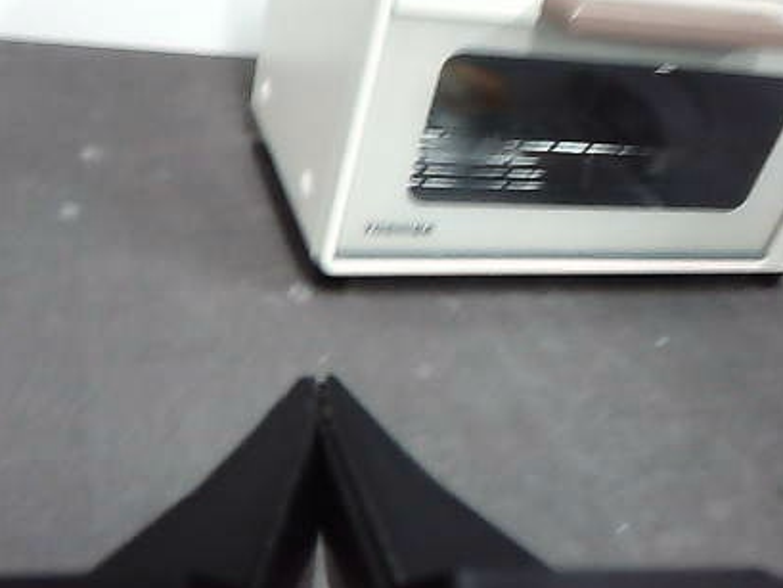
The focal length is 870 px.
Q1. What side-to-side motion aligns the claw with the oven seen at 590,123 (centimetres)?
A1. Right 14.5 cm

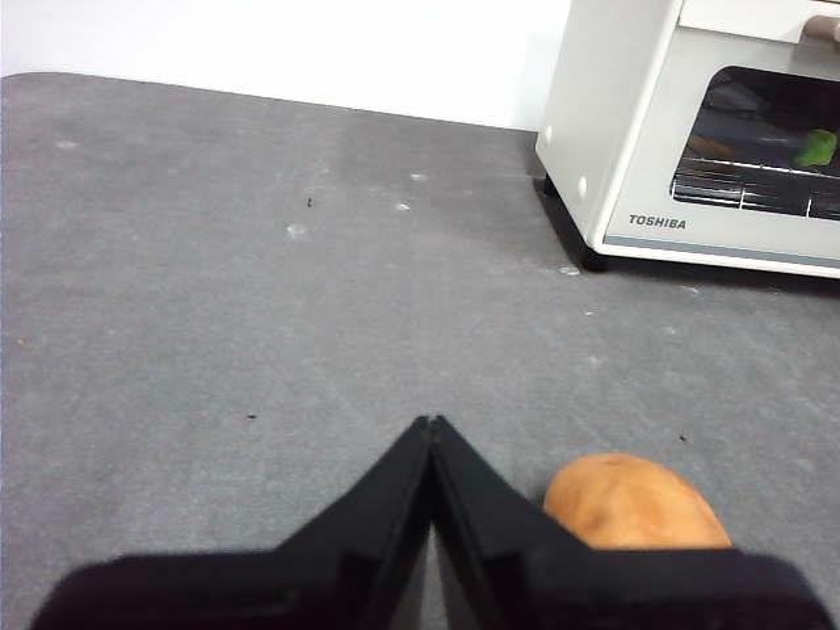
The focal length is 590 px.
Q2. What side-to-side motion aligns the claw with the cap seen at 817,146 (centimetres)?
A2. Right 24.9 cm

